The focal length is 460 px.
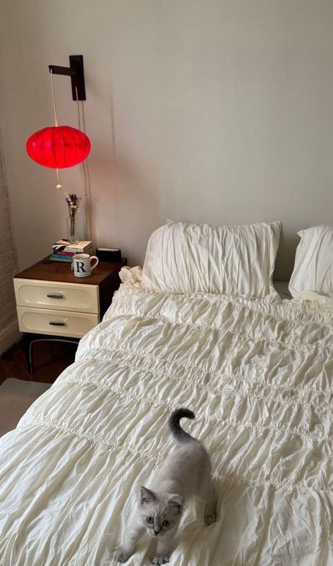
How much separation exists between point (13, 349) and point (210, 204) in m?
1.51

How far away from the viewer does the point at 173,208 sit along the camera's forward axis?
8.37ft

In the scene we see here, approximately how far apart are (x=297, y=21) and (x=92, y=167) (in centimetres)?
126

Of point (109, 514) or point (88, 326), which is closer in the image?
point (109, 514)

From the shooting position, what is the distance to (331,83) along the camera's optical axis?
2160 mm

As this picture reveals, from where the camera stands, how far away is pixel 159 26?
7.46ft

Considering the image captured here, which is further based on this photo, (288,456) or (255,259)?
(255,259)

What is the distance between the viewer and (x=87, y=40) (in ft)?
7.82

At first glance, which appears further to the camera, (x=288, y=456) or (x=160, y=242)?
(x=160, y=242)

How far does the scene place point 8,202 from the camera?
9.13 feet

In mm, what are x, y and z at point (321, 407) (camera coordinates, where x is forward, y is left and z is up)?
(1424, -489, -392)

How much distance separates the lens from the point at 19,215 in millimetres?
2803

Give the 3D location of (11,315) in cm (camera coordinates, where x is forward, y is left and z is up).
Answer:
(291, 99, -21)

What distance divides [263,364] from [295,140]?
124cm

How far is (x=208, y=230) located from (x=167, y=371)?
928mm

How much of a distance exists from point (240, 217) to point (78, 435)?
1574 mm

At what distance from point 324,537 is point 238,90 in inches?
78.6

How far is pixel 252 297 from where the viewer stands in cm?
214

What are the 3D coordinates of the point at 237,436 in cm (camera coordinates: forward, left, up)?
(128, -20, -43)

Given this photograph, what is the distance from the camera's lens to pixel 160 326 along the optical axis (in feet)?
6.19

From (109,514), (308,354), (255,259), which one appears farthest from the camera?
(255,259)

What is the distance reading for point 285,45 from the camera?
2.16 meters

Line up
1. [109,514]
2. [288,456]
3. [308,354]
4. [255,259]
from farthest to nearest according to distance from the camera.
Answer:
[255,259] → [308,354] → [288,456] → [109,514]
